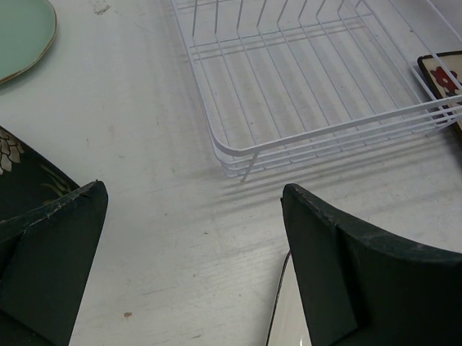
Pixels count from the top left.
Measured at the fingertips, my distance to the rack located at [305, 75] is 33.7 centimeters.
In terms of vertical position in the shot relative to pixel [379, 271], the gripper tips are further up.
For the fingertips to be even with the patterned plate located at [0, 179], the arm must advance 11.9 centimeters.
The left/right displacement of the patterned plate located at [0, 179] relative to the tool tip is 22.2 centimeters left.
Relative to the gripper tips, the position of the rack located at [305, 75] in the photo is higher.
